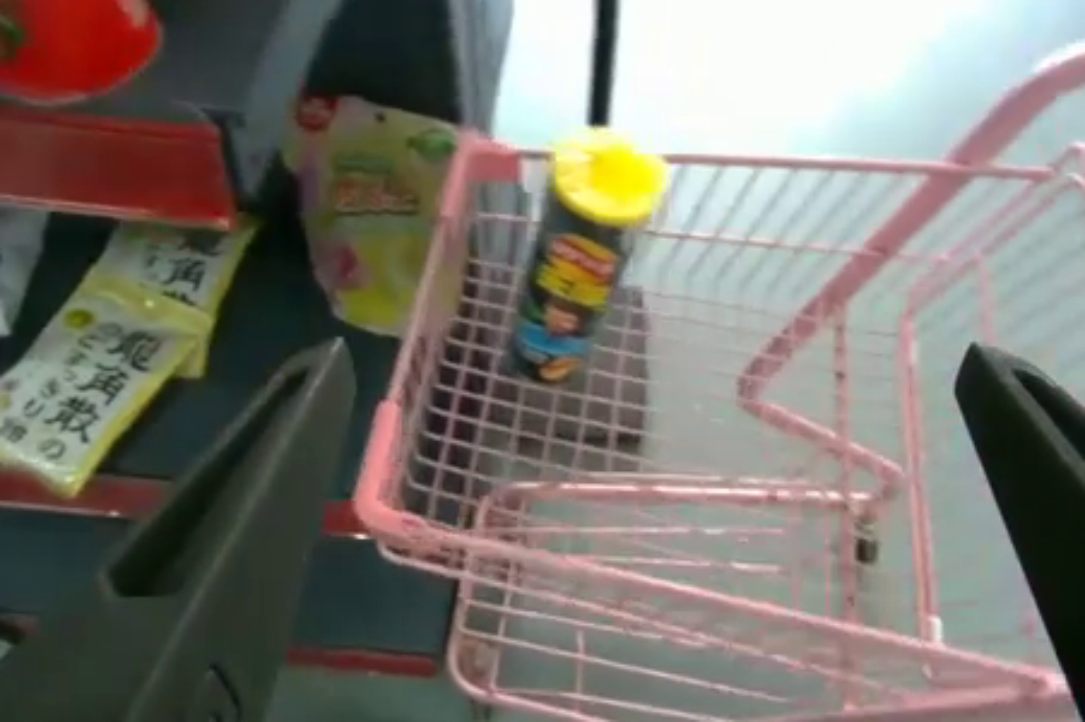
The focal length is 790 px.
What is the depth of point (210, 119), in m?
0.29
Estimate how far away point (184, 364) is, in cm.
70.0
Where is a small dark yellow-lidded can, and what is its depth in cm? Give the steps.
Position in the image: (607, 176)
Edge pixels: (537, 238), (620, 277)
Size in pixels = sqrt((620 - 537)^2 + (277 - 238)^2) = 92 px
Real size: about 5.7 cm
Distance = focal length * real size / size in pixels = 790 * 5.7 / 92 = 48.9 cm
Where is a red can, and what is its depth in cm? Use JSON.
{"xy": [51, 20], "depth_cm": 26.5}
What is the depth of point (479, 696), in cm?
95.9
